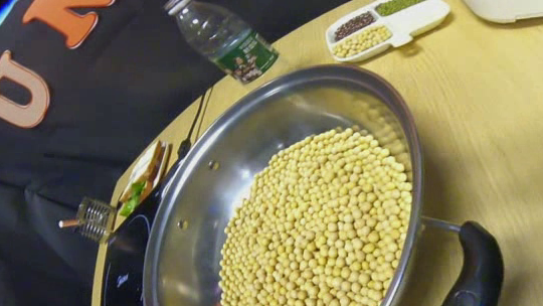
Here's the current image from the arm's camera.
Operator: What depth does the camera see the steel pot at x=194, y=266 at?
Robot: 28.6 cm
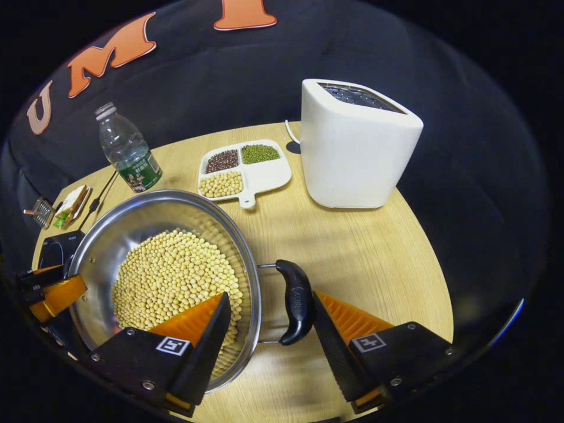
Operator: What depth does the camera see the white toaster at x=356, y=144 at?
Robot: 16.2 cm
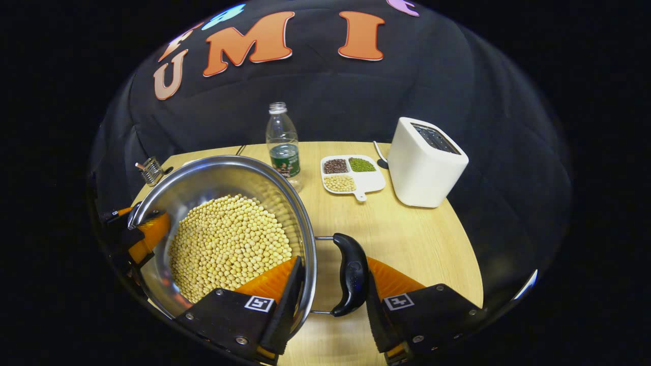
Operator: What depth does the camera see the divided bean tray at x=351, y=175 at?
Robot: 39.0 cm
